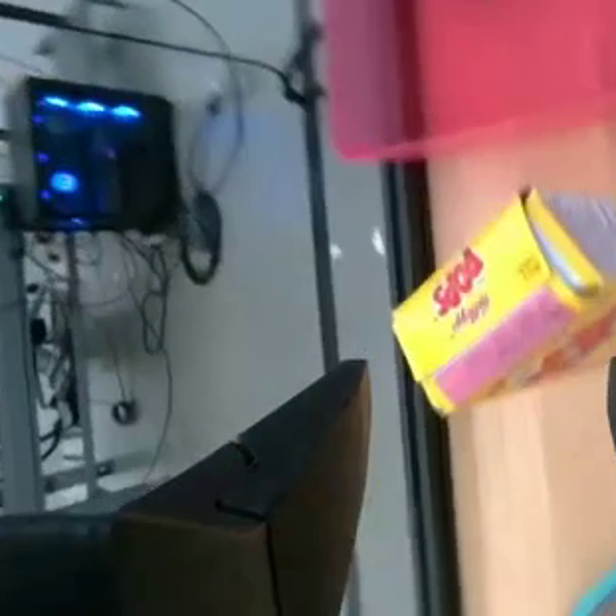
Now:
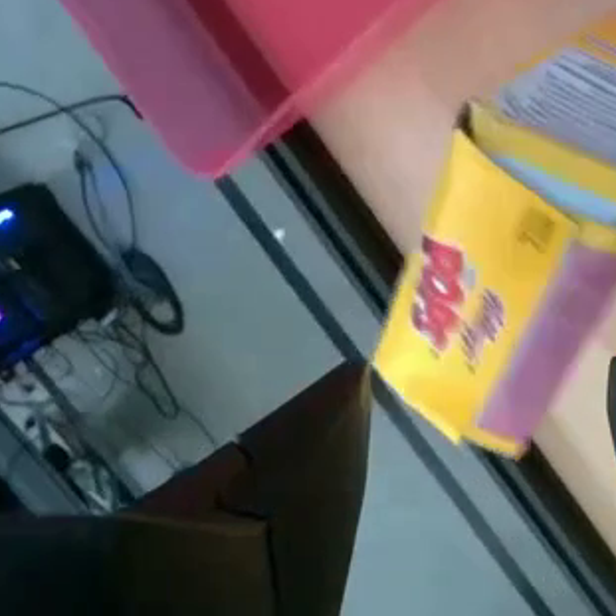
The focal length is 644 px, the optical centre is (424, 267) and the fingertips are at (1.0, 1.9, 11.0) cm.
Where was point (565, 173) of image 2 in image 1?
[561, 248]
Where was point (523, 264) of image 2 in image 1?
[512, 285]
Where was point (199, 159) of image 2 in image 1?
[346, 149]
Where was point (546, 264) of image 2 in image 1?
[525, 290]
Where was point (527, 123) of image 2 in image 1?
[557, 215]
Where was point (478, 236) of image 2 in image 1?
[497, 259]
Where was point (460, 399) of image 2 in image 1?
[434, 352]
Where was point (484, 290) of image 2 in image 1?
[484, 292]
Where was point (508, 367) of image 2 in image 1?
[472, 346]
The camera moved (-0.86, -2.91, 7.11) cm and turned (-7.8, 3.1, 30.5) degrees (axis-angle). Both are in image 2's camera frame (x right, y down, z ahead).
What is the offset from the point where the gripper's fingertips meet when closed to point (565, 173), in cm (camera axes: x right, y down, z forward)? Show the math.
Match in image 1: (561, 248)
Lens distortion: small
Corrected for the turn = (561, 248) rotated by (7.8, -3.1, -30.5) degrees = (477, 105)
Parallax in x = 477 − 565 = -88 px
Pixels from centre = 477 − 424 = 53 px
Depth = (focal length × move right − pixels from centre × move ahead) ÷ parallax = (644 × (-0.86) − 53 × 7.11) ÷ (-88) = (-553.84 − 376.83) ÷ (-88) = -930.67 ÷ (-88) = 10.6 cm
Right of the camera = (x − centre x) × depth ÷ focal length = (565 − 424) × 10.6 ÷ 644 = 2.3 cm
Down from the camera = (y − centre y) × depth ÷ focal length = (173 − 267) × 10.6 ÷ 644 = -1.5 cm
From the fingertips = (right, down, depth) − fingertips = (2.3, -1.5, 10.6) − (1.0, 1.9, 11.0) = (1.3, -3.4, -0.4) cm
Between the fingers? no
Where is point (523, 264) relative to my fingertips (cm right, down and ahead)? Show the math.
Match in image 1: (512, 285)
Lens distortion: small
Corrected for the turn = (512, 285) rotated by (7.8, -3.1, -30.5) degrees = (453, 163)
Parallax in y = 163 − 264 = -101 px
Pixels from centre = 163 − 267 = -104 px
Depth = (focal length × move down − pixels from centre × move ahead) ÷ parallax = (644 × (-2.91) − (-104) × 7.11) ÷ (-101) = (-1874.04 − (-739.44)) ÷ (-101) = -1134.6 ÷ (-101) = 11.2 cm
Right of the camera = (x − centre x) × depth ÷ focal length = (523 − 424) × 11.2 ÷ 644 = 1.7 cm
Down from the camera = (y − centre y) × depth ÷ focal length = (264 − 267) × 11.2 ÷ 644 = -0.1 cm
From the fingertips = (right, down, depth) − fingertips = (1.7, -0.1, 11.2) − (1.0, 1.9, 11.0) = (0.7, -2.0, 0.2) cm
Between the fingers? maybe
